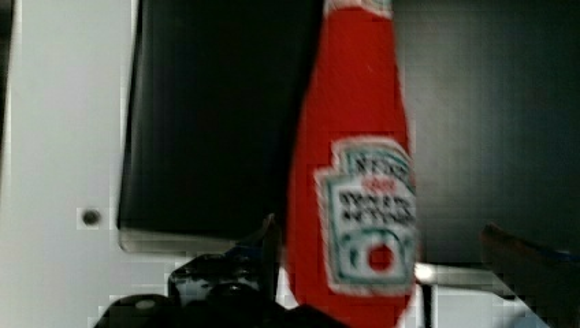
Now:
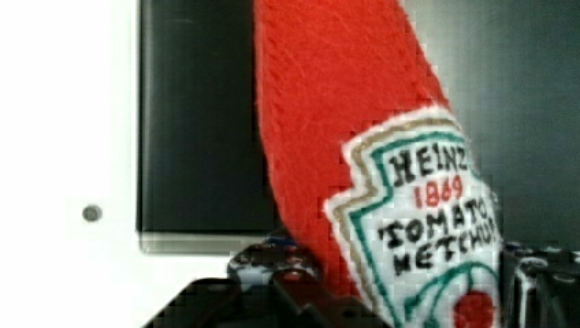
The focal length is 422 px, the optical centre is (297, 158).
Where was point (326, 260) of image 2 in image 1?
moved
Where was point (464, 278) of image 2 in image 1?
moved
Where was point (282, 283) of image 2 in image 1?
on the gripper
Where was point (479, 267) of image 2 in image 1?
moved
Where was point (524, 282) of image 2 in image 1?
moved
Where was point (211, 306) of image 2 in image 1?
on the gripper
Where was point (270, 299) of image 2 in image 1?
on the gripper
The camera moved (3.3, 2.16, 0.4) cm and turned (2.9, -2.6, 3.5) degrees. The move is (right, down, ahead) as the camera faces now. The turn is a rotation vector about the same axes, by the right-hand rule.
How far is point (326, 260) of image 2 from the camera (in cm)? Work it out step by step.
In image 1: it moved, so can't triangulate
Estimated depth ≈ 12.2 cm
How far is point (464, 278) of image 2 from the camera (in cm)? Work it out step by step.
In image 1: it moved, so can't triangulate
Estimated depth ≈ 12.3 cm
